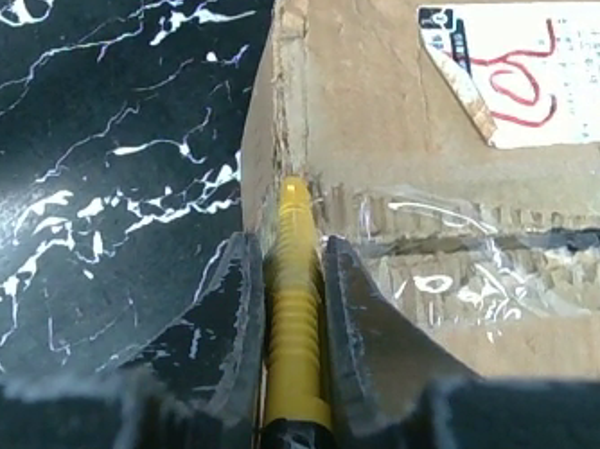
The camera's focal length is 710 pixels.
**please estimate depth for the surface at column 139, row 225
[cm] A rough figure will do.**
Roughly 39 cm

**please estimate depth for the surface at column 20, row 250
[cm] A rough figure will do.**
Roughly 38 cm

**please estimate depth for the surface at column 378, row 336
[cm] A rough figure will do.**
Roughly 9 cm

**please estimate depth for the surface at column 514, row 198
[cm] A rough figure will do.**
Roughly 22 cm

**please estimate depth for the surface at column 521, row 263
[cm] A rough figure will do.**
Roughly 22 cm

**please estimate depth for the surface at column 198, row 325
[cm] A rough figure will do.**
Roughly 10 cm

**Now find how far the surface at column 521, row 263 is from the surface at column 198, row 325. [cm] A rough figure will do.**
Roughly 14 cm

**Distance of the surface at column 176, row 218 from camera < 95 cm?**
Yes

